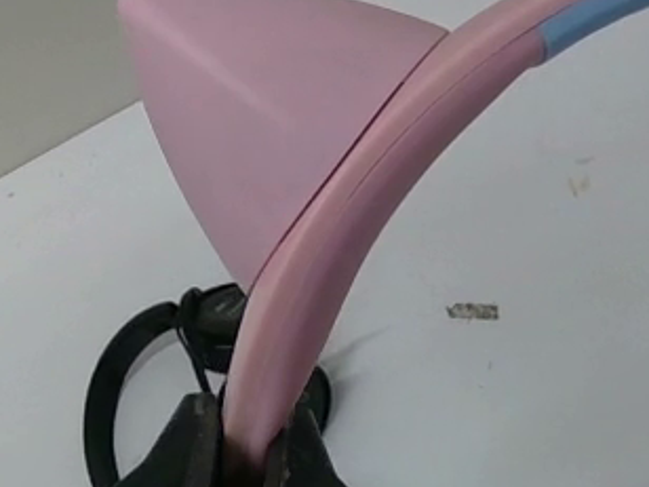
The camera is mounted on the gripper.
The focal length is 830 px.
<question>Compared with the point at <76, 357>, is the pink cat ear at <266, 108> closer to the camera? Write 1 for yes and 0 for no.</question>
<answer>1</answer>
